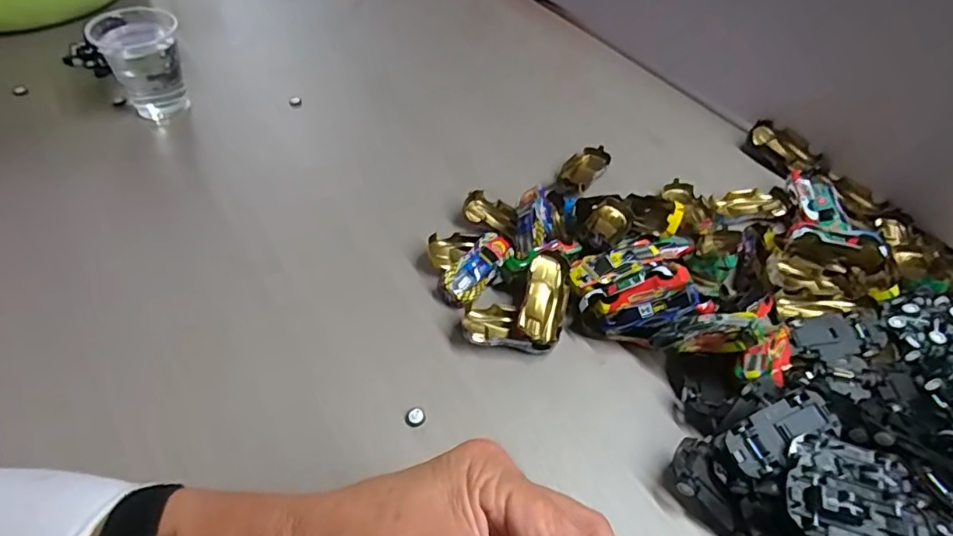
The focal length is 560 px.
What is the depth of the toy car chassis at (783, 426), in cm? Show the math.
Edge pixels: (731, 457), (824, 400)
Physical size ≈ 5.8 cm
Size in pixels = sqrt((824 - 731)^2 + (457 - 400)^2) = 109 px
Distance = focal length * physical size / size in pixels = 560 * 5.8 / 109 = 29.8 cm
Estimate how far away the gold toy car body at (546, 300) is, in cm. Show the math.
Edge pixels: (553, 254), (533, 344)
Physical size ≈ 6.1 cm
Size in pixels = sqrt((553 - 533)^2 + (344 - 254)^2) = 92 px
Distance = focal length * physical size / size in pixels = 560 * 6.1 / 92 = 37.1 cm
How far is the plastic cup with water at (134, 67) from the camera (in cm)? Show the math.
Edge pixels: (142, 6), (142, 118)
Physical size ≈ 9.7 cm
Size in pixels = 118 - 6 = 112 px
Distance = focal length * physical size / size in pixels = 560 * 9.7 / 112 = 48.5 cm
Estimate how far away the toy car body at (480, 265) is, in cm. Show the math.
Edge pixels: (444, 301), (506, 239)
Physical size ≈ 6.1 cm
Size in pixels = sqrt((506 - 444)^2 + (301 - 239)^2) = 88 px
Distance = focal length * physical size / size in pixels = 560 * 6.1 / 88 = 38.8 cm
